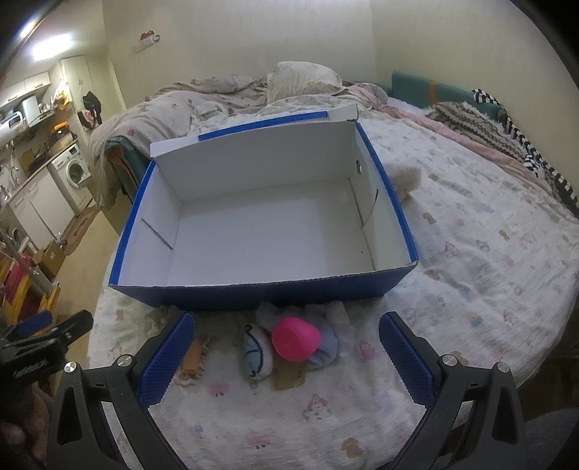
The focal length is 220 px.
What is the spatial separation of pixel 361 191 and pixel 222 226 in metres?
0.234

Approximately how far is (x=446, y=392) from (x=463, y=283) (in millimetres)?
292

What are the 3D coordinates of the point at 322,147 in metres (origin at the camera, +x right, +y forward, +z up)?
(0.054, 0.319, 0.162)

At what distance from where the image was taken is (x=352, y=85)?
3.451 ft

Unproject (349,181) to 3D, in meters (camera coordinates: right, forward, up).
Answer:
(0.109, 0.375, 0.124)

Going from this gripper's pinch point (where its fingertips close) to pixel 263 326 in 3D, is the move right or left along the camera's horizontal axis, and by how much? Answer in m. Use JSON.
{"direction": "left", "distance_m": 0.027}

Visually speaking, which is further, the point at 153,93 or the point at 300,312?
the point at 153,93

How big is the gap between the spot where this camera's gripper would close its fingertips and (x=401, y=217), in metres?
0.150

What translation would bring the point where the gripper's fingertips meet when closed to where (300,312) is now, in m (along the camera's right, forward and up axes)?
(0.014, 0.120, -0.035)

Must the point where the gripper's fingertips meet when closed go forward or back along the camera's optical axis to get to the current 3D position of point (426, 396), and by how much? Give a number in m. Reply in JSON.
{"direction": "back", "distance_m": 0.075}

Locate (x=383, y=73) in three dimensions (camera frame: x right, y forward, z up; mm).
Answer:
(768, 1245, 1425)

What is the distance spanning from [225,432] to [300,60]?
192.8 centimetres

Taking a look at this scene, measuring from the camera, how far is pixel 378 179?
237 mm

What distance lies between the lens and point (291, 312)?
0.787 feet

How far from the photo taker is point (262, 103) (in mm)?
1145

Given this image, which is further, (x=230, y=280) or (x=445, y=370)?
(x=230, y=280)

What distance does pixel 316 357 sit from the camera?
8.38 inches

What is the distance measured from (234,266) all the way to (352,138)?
0.873 ft

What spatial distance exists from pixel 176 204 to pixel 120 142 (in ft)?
1.148

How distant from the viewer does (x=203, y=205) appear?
0.393 meters

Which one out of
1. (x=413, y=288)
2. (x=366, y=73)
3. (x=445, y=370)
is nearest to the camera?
(x=445, y=370)

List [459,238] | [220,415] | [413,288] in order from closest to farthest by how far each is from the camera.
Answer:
[220,415], [413,288], [459,238]

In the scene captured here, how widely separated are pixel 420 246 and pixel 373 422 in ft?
0.877

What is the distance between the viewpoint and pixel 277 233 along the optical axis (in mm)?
344

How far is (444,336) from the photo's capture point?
8.45 inches

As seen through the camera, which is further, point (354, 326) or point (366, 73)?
point (366, 73)

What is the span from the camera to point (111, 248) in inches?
48.12
